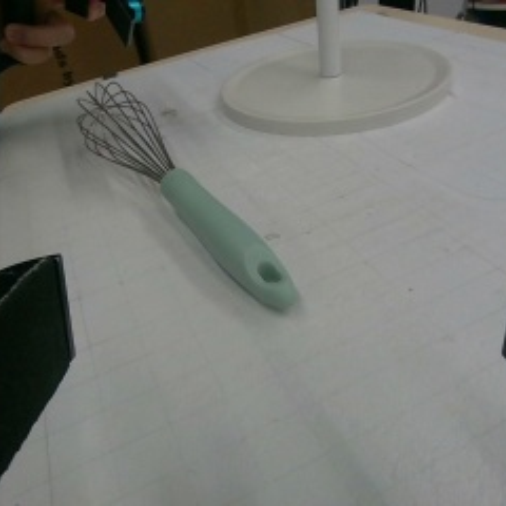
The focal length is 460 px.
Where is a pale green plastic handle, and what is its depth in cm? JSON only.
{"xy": [232, 243], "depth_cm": 22.8}
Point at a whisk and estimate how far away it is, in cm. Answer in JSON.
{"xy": [119, 127], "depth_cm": 43.4}
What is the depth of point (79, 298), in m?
0.249
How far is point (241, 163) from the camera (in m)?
0.340
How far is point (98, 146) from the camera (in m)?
0.407
